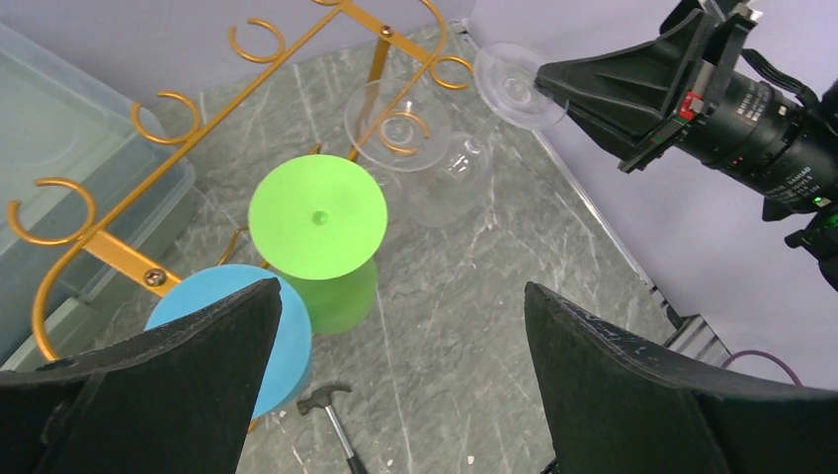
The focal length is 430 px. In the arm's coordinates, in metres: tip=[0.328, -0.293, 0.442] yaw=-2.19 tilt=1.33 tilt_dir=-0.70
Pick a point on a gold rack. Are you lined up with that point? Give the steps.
Gold rack: at (91, 239)
Going straight down, the gripper lands at: (304, 392)
Error right in the picture: about -0.134 m
Error up in the picture: about 0.040 m
Picture right, in the arm's axes = (cos(yaw), sin(yaw)) = (cos(-2.19), sin(-2.19)) = (-0.580, -0.814)
Picture up, in the arm's axes = (-sin(yaw), cos(yaw)) = (0.814, -0.580)
Move = error right * picture right + error up * picture up = -0.134 * (-0.580, -0.814) + 0.040 * (0.814, -0.580) = (0.110, 0.086) m
Target = tip + move = (0.328, -0.293) + (0.110, 0.086) = (0.438, -0.207) m
Length of the move = sqrt(0.110^2 + 0.086^2) = 0.140 m
Lined up (within 0.02 m)? 0.140 >= 0.02, so no
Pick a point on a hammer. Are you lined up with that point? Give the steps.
Hammer: at (318, 400)
Going straight down, the gripper lands at: (304, 392)
Error right in the picture: about 0.016 m
Error up in the picture: about -0.009 m
Picture right, in the arm's axes = (cos(yaw), sin(yaw)) = (cos(-2.19), sin(-2.19)) = (-0.580, -0.814)
Picture up, in the arm's axes = (-sin(yaw), cos(yaw)) = (0.814, -0.580)
Move = error right * picture right + error up * picture up = 0.016 * (-0.580, -0.814) + (-0.009) * (0.814, -0.580) = (-0.017, -0.008) m
Target = tip + move = (0.328, -0.293) + (-0.017, -0.008) = (0.311, -0.301) m
Length of the move = sqrt((-0.017)^2 + (-0.008)^2) = 0.019 m
Lined up (within 0.02 m)? 0.019 < 0.02, so yes
